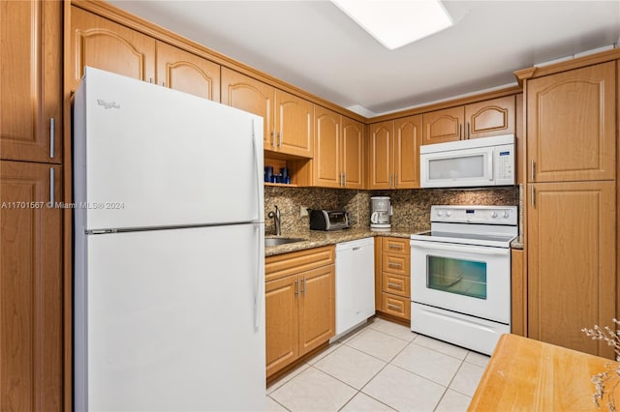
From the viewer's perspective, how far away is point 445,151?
9.04 ft

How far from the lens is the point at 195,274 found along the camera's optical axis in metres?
1.26

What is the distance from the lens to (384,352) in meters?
2.34

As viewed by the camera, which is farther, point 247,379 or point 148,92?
point 247,379

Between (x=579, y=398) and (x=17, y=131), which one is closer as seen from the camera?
(x=579, y=398)

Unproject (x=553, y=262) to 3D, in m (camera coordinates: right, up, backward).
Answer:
(1.67, -0.39, -2.05)

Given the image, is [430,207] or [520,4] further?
[430,207]

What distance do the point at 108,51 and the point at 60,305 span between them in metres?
1.19

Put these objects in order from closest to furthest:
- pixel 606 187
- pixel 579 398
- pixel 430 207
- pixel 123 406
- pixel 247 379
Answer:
pixel 579 398 < pixel 123 406 < pixel 247 379 < pixel 606 187 < pixel 430 207

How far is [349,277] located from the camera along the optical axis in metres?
2.55

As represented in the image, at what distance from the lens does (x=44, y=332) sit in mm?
1123

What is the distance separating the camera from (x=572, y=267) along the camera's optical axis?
1.99 m

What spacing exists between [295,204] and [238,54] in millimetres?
1420

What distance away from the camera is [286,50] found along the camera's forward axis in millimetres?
2119

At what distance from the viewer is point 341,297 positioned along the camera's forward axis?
2467 mm

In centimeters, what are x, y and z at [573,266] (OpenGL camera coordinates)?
(174, -40, -198)

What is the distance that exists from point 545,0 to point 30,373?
115 inches

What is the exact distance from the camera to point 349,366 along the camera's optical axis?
2152mm

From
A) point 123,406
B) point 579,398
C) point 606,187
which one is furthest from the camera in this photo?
point 606,187

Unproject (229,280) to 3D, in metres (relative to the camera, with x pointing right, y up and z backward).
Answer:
(-0.38, -0.35, -1.39)

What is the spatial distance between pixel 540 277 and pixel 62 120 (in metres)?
2.87

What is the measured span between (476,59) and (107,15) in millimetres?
2388

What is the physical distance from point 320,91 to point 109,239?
7.87 feet
